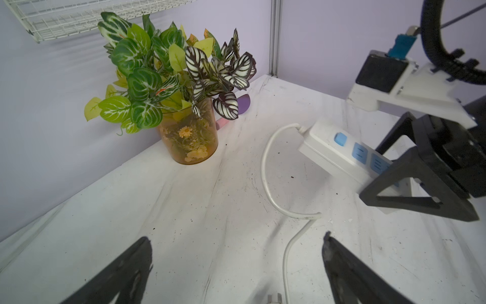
Measured only along the gripper's pointing direction, how far away from the fingertips is the plant at column 142, row 84? (Unit: inches) Leave out the unit. 8
Vertical misalignment, gripper frame, to the plant at column 142, row 84: how much and which way? (Unit: inches) 2 up
How much lateral travel brings the tool tip in line with the plant at column 142, row 84? (Unit: inches) 5 to the left
